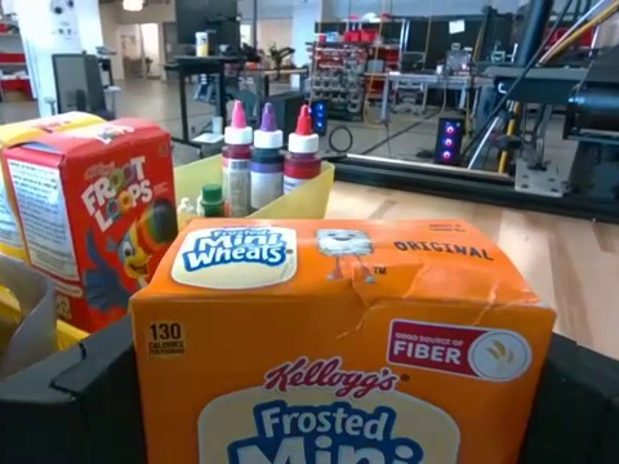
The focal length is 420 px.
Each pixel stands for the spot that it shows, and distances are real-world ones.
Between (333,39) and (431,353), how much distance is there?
562.2cm

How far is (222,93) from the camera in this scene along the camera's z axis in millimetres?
4241

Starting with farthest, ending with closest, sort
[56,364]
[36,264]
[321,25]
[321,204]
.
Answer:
[321,25], [321,204], [36,264], [56,364]

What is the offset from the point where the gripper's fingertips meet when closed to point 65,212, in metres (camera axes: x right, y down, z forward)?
(-0.111, -0.029, 0.068)

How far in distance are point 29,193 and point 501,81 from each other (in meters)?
1.011

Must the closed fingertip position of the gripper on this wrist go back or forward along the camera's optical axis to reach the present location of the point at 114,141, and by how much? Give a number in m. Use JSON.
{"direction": "forward", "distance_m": 0.088}

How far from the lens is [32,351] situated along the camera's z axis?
13.8 cm

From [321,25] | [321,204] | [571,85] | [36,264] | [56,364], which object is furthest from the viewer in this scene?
[321,25]

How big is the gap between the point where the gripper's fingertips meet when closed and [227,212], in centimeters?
33.5

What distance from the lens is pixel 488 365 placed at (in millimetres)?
72

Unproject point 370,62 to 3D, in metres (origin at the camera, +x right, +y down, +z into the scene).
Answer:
(0.770, -2.169, 5.424)

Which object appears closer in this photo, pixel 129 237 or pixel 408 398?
pixel 408 398

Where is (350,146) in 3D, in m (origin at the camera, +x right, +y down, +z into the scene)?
(0.426, -0.924, 4.563)

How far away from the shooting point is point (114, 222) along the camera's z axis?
0.204m

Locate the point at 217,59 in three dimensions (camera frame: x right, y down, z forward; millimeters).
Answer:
(-863, -1601, 3833)

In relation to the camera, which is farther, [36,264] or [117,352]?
[36,264]

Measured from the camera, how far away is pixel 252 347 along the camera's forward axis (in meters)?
0.069

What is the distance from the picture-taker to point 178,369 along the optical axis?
7.0 cm

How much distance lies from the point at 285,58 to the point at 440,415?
5.512 m

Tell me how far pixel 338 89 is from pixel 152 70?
2373 mm

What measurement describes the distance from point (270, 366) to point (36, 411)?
0.035 metres

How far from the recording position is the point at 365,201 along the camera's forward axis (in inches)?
20.52

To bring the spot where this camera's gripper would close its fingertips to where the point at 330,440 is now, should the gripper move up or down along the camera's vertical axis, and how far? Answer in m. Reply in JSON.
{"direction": "down", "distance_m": 0.017}

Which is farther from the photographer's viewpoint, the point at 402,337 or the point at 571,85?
the point at 571,85

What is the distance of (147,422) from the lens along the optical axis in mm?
72

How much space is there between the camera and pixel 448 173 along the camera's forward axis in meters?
0.594

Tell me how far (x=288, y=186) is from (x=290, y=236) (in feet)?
1.023
